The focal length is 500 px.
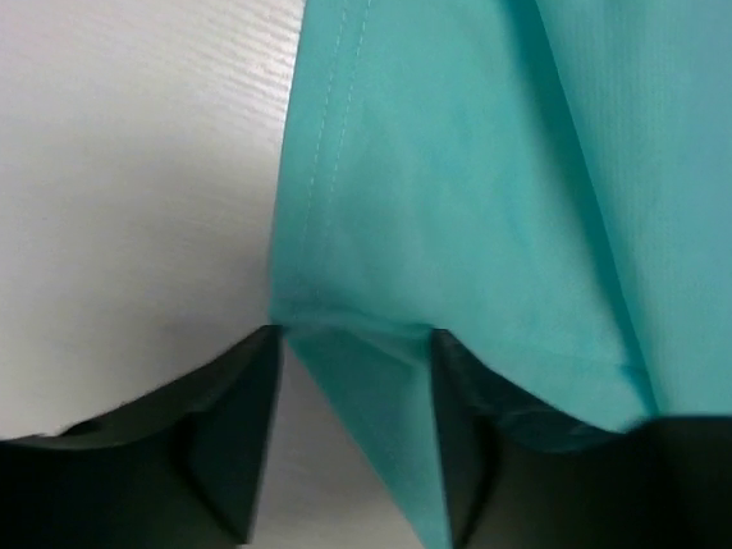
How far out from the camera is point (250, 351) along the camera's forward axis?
0.12 meters

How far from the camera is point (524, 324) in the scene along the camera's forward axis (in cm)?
16.6

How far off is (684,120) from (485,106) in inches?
2.57

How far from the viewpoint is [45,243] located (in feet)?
0.48

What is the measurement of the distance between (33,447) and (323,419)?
128 mm

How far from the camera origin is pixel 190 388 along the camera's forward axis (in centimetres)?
9.6

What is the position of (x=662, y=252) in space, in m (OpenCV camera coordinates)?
(0.099, -0.007, 0.165)

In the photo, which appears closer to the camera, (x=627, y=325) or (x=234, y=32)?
(x=234, y=32)

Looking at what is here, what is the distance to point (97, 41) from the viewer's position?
13.7cm

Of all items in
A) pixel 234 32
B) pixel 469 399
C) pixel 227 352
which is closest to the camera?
pixel 469 399

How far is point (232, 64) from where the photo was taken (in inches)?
5.57

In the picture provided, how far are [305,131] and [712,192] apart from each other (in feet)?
0.44

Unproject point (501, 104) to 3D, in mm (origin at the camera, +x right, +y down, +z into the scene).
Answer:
(41, -51, 151)

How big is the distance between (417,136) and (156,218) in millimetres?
81

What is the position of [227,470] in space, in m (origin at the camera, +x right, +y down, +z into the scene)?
(-0.027, 0.038, 0.096)

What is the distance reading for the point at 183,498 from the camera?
75mm

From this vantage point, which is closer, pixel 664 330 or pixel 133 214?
pixel 133 214

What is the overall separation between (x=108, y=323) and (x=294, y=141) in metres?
0.08

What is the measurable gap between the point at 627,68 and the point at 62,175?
0.17m

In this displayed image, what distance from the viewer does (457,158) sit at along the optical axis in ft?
0.50

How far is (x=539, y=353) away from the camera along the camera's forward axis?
0.555ft

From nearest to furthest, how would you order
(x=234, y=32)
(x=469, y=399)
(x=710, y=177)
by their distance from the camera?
(x=469, y=399)
(x=234, y=32)
(x=710, y=177)

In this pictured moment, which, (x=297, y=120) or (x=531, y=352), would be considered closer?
(x=297, y=120)
